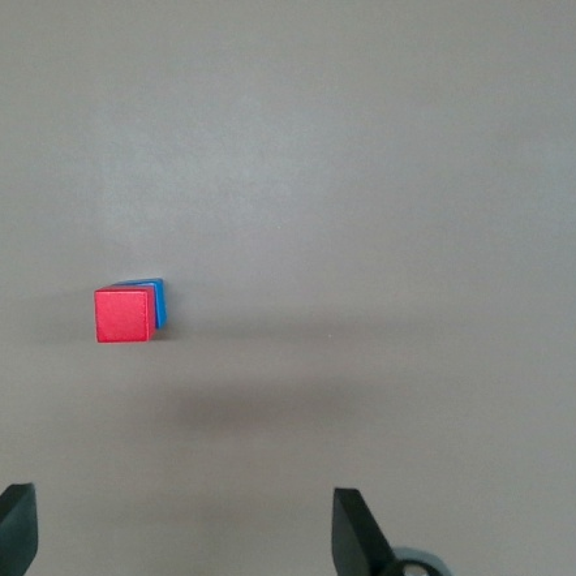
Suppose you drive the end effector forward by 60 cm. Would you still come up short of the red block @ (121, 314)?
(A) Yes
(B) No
(B) No
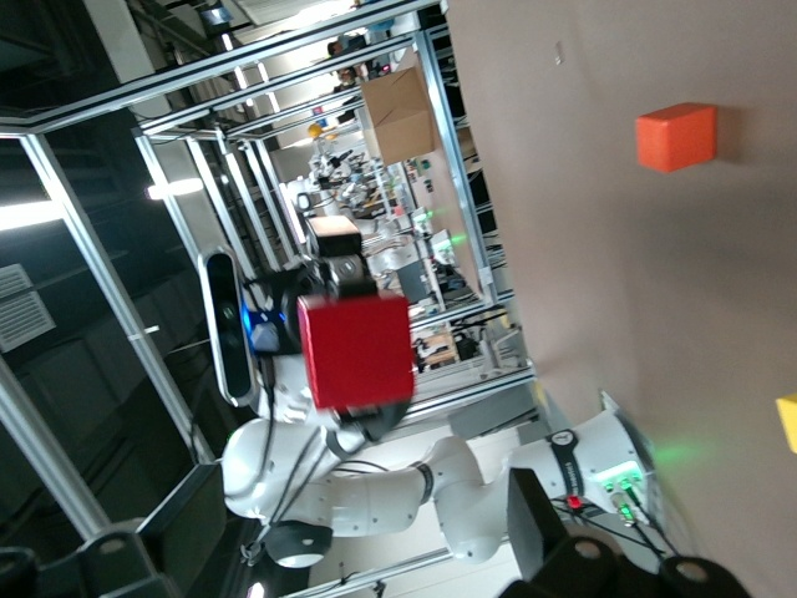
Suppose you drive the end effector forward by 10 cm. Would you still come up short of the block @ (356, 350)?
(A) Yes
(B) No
(B) No
